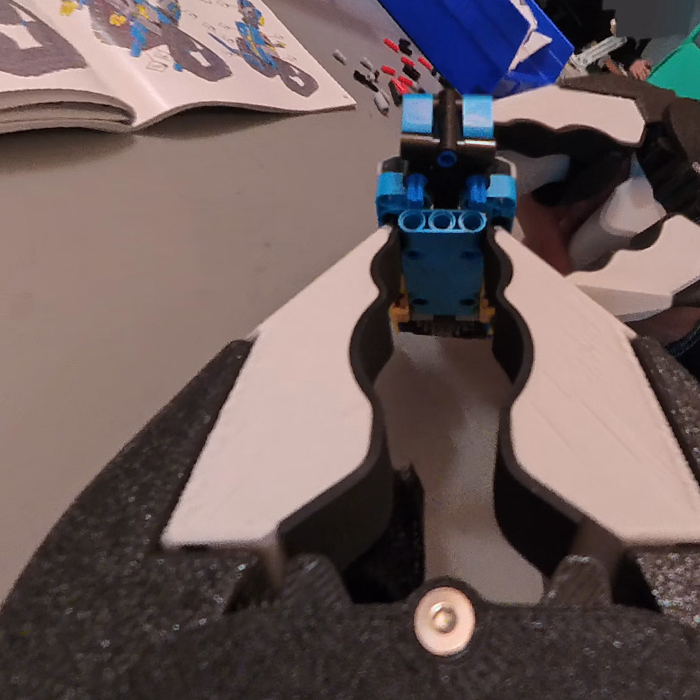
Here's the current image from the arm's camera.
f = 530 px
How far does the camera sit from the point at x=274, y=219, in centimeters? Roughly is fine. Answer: 25 cm
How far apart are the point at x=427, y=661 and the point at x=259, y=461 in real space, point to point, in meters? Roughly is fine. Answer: 0.03 m
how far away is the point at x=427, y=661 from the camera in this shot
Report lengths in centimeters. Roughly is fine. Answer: 5 cm
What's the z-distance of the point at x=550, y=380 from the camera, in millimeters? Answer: 82 mm
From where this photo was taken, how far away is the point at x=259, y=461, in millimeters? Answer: 78 mm
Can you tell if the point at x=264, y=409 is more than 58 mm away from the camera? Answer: yes
